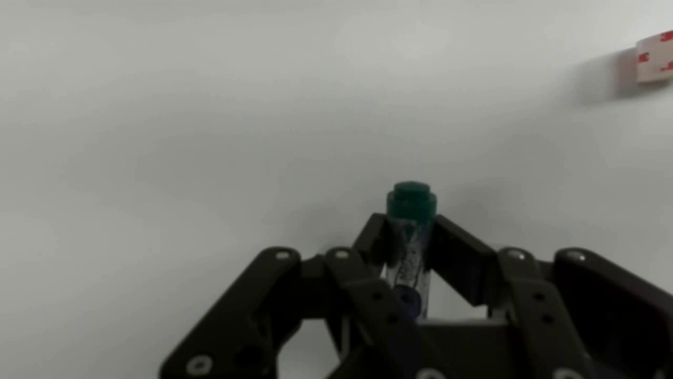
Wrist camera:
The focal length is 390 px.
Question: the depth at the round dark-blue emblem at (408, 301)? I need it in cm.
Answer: about 9.5 cm

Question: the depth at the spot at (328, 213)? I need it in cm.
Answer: about 21.1 cm

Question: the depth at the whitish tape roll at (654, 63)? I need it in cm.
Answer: about 17.3 cm

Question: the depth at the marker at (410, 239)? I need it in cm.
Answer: about 15.1 cm

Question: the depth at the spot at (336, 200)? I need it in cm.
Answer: about 21.0 cm

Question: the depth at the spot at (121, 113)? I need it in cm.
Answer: about 20.5 cm

